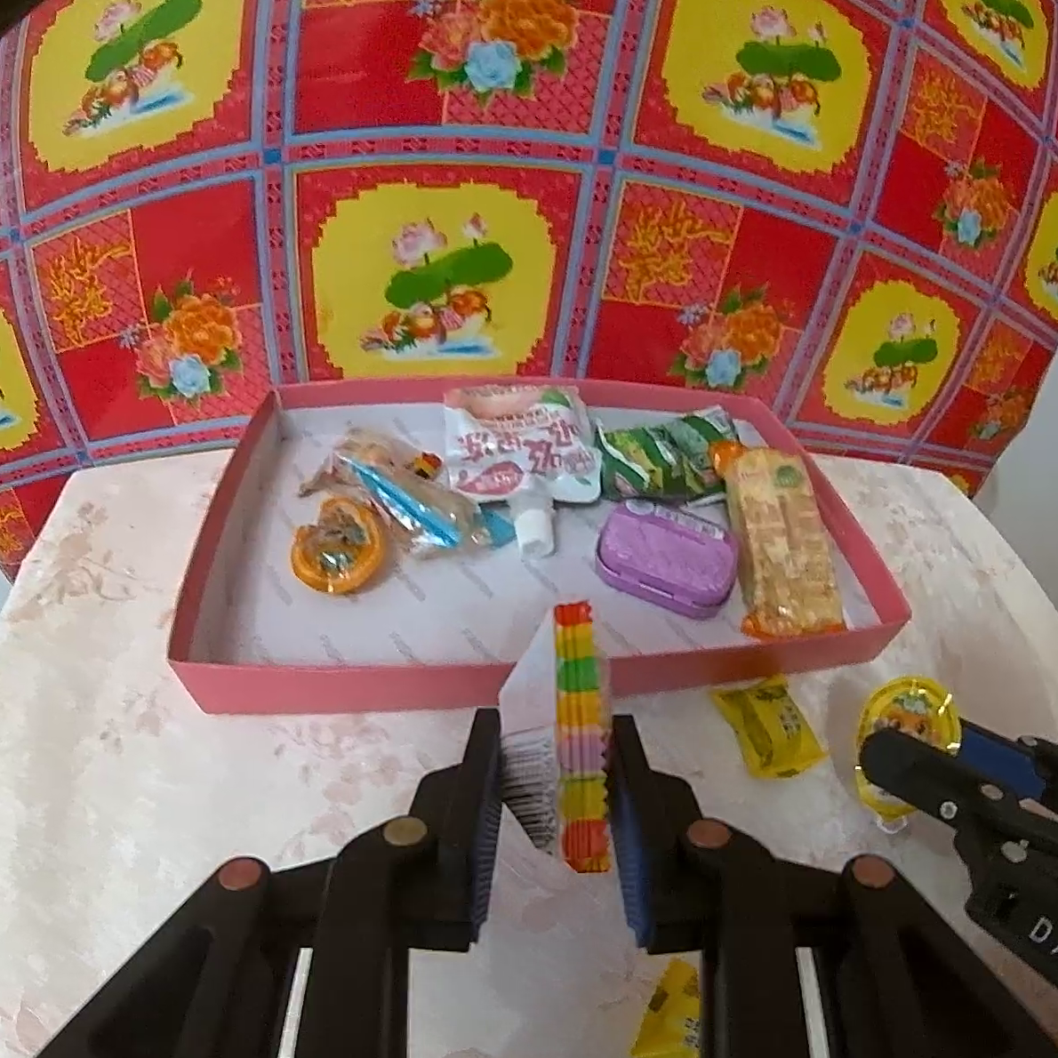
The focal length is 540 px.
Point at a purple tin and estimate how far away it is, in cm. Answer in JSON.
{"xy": [661, 556], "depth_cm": 21.4}
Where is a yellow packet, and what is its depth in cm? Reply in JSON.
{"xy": [781, 744], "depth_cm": 16.5}
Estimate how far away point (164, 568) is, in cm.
19.7
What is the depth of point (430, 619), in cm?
19.9
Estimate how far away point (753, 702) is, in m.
0.18
